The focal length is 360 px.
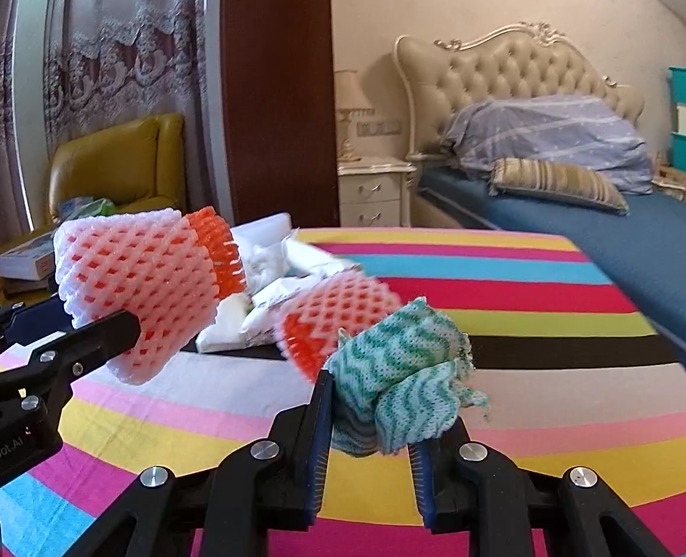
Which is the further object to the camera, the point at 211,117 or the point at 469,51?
the point at 469,51

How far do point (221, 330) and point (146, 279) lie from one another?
0.153 m

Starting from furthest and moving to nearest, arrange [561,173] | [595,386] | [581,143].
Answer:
[581,143] → [561,173] → [595,386]

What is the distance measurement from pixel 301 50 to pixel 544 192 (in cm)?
95.1

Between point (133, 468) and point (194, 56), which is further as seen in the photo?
point (194, 56)

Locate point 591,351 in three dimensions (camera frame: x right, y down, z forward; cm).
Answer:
(20.9, 6.0, 25.0)

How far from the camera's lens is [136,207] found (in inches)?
48.81

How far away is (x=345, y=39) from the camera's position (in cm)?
168.4

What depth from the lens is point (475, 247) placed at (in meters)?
0.464

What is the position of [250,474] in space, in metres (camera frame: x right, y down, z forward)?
(-0.020, 0.041, 0.067)

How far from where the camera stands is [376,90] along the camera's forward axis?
181.2cm

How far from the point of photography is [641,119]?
1.987m

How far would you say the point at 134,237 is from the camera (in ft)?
0.462

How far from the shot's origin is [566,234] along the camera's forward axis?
878 millimetres

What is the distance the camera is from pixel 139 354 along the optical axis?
0.144 meters

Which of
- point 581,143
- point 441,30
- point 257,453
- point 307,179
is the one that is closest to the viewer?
point 257,453

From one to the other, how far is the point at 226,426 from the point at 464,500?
193 mm

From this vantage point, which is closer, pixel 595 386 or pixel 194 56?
pixel 595 386

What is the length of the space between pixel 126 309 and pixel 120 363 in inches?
1.00

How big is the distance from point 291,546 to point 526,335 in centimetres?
24.8

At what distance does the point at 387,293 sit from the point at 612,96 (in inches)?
111.31

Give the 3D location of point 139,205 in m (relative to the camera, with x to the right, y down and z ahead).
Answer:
(-0.817, -0.294, 1.265)

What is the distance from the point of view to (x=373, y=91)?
1.813 meters
